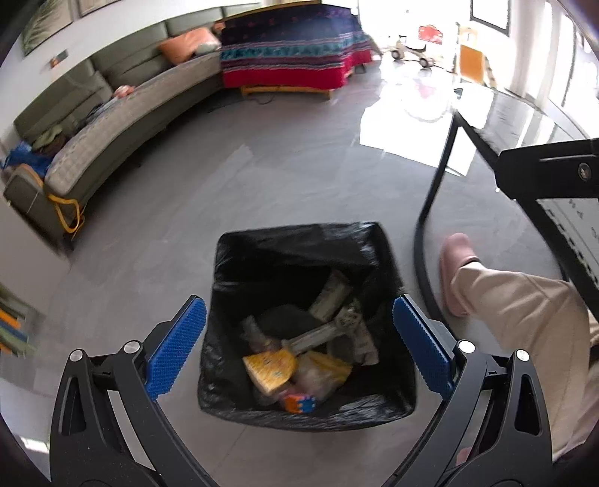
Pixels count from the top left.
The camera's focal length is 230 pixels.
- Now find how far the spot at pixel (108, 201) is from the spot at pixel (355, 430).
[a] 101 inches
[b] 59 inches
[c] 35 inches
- b
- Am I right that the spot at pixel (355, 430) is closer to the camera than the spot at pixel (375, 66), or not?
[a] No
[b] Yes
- b
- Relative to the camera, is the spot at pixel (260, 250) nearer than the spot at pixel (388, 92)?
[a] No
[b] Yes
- b
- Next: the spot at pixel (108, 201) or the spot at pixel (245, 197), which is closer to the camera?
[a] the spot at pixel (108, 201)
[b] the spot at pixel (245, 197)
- b
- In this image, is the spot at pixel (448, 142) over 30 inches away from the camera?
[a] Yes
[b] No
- b
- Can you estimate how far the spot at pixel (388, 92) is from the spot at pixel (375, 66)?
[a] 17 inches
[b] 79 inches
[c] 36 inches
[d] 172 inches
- c
